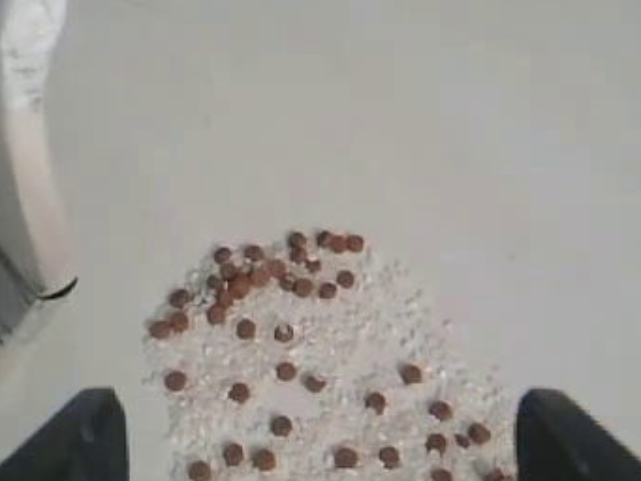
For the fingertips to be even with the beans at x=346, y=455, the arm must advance 18cm.
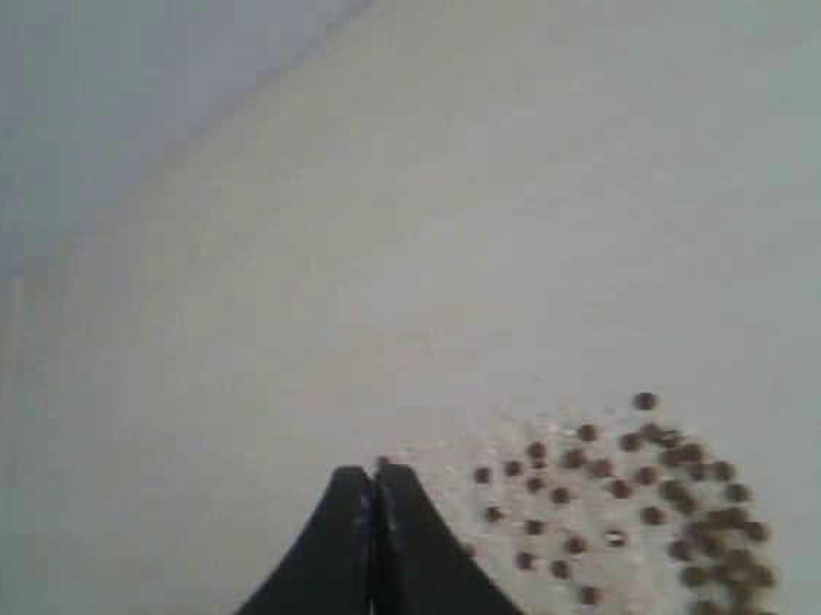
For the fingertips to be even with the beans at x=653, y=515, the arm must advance 15cm.
